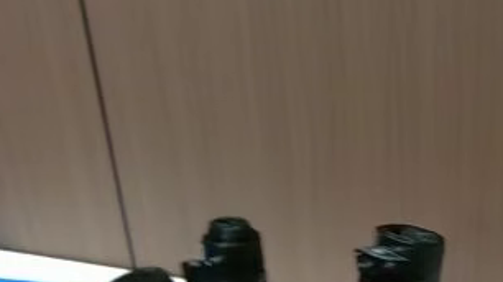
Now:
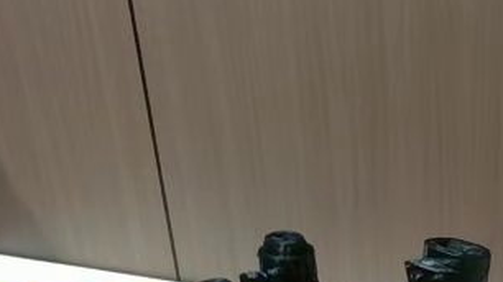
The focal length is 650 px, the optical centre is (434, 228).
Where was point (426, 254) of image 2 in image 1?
[378, 242]
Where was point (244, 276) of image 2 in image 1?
[186, 264]
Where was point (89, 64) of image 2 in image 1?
[35, 42]
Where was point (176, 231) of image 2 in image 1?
[130, 218]
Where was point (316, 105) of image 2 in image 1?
[273, 86]
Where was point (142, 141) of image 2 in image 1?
[92, 123]
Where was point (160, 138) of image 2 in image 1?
[111, 120]
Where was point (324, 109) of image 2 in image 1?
[281, 90]
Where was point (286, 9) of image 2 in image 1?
out of view
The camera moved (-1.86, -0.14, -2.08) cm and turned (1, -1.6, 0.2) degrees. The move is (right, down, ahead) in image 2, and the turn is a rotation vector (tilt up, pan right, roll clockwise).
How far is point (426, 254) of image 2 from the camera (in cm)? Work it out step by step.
Same point in image 1: (378, 242)
Lens distortion: small
Corrected for the turn = (378, 242) rotated by (-1, 1.6, -0.2) degrees = (396, 253)
Disparity in x = 396 - 426 = -30 px
Pixels from centre = 396 - 434 = -38 px
Depth = (focal length × move right - pixels from centre × move ahead) / disparity = (650 × (-1.86) - (-38) × (-2.08)) / (-30) = (-1209 - 79.04) / (-30) = -1288.04 / (-30) = 42.9 cm
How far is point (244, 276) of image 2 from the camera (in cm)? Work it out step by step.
Same point in image 1: (186, 264)
Lens distortion: small
Corrected for the turn = (186, 264) rotated by (-1, 1.6, -0.2) degrees = (206, 276)
Disparity in x = 206 - 244 = -38 px
Pixels from centre = 206 - 434 = -228 px
Depth = (focal length × move right - pixels from centre × move ahead) / disparity = (650 × (-1.86) - (-228) × (-2.08)) / (-38) = (-1209 - 474.24) / (-38) = -1683.24 / (-38) = 44.3 cm
